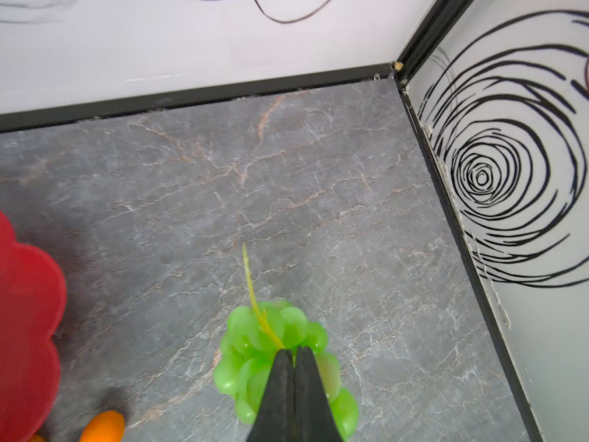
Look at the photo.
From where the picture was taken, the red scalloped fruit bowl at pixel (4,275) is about 25.1 cm away.
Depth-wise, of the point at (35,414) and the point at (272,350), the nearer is the point at (272,350).
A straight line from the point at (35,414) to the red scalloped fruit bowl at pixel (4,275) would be 13.8 cm long.
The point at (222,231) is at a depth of 30.2 cm.
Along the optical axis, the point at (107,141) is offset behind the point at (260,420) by 24.1 cm.
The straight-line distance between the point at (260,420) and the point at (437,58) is 49.1 cm.
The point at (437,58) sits 38.8 cm from the camera.
